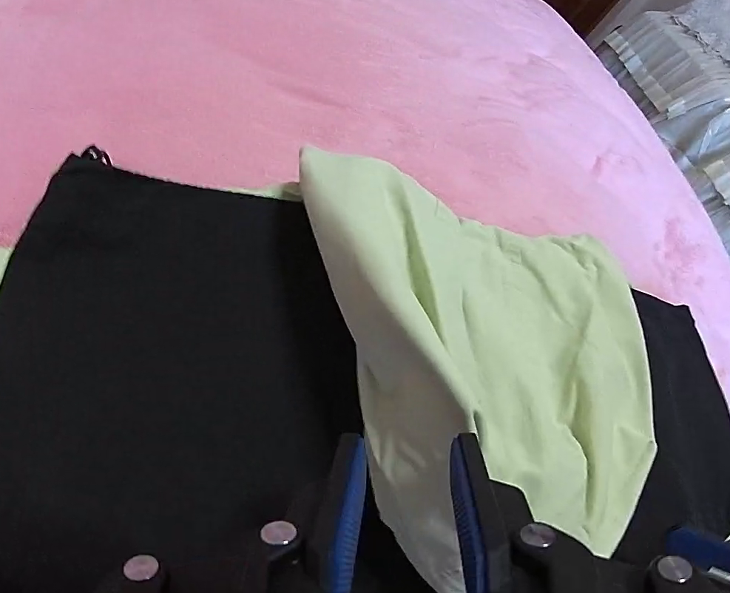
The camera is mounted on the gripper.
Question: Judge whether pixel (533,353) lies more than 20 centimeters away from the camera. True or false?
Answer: true

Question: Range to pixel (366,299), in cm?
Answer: About 19.8 centimeters from the camera.

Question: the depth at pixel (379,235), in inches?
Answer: Around 8.4 inches.

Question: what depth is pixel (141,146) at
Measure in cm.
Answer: About 25.7 centimeters.

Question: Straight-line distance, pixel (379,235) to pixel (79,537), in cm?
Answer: About 18.5 centimeters.

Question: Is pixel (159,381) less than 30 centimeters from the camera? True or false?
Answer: true

